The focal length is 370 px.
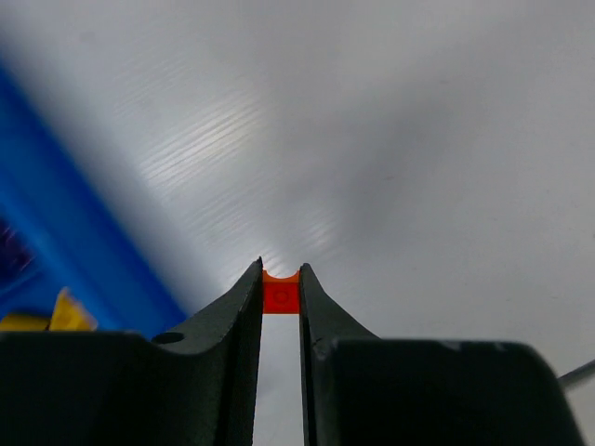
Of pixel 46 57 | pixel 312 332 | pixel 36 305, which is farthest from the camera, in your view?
pixel 36 305

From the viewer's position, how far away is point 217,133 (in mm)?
263

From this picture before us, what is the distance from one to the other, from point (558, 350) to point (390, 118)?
0.833 ft

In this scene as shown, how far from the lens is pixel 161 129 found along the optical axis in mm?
261

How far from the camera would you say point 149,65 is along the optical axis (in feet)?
0.82

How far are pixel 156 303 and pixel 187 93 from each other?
0.496 feet

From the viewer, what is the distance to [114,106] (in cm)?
25.6

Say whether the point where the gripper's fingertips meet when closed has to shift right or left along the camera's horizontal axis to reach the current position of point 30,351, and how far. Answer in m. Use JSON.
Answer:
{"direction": "left", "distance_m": 0.019}

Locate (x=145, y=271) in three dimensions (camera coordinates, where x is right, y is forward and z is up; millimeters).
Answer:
(-112, 269, -35)

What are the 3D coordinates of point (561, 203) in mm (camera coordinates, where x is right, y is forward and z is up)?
(209, 284, 17)

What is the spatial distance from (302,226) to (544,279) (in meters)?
0.21

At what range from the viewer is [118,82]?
252mm

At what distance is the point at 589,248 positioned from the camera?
0.964ft

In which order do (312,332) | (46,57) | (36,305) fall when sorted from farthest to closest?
1. (36,305)
2. (46,57)
3. (312,332)

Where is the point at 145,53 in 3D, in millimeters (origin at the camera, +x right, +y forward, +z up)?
(-104, 248, 119)

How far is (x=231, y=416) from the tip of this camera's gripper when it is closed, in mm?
80

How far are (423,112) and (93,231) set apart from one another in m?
0.24

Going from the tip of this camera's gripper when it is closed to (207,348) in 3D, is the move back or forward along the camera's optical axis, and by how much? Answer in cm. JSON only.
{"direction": "back", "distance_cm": 8.7}

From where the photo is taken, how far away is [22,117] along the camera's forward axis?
235mm

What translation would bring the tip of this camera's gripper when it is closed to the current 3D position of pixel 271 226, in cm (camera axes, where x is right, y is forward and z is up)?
(-1.3, 13.2, 1.7)

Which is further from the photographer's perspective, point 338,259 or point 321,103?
point 338,259

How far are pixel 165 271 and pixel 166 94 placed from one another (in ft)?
0.44

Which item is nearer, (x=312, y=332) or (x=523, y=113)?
(x=312, y=332)

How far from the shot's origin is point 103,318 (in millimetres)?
205

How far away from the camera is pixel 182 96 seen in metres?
0.26

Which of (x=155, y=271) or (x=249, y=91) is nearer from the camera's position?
(x=249, y=91)

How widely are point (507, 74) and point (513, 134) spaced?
1.69 inches
